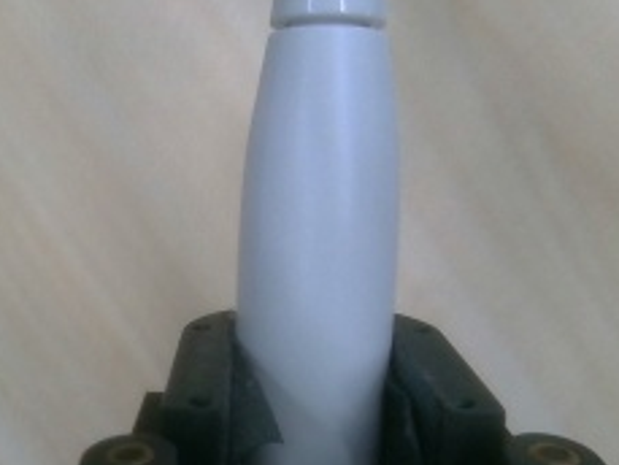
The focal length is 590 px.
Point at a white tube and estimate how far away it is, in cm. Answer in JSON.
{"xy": [320, 177], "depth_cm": 8.1}
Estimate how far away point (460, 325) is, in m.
0.187
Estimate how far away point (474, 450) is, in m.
0.073
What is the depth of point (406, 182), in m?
0.187
